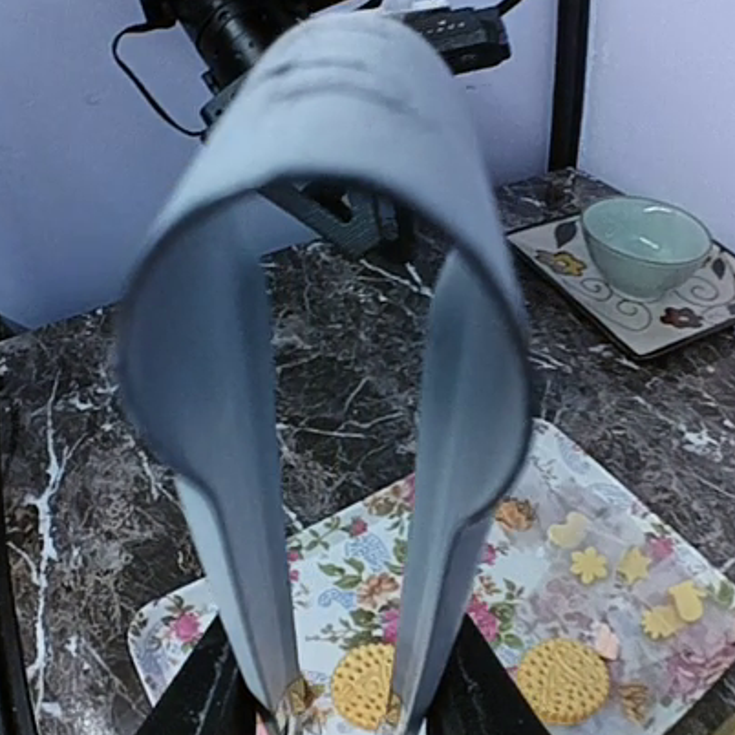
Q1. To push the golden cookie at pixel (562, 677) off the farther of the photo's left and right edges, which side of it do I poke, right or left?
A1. right

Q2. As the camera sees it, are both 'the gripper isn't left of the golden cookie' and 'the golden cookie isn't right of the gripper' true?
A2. no

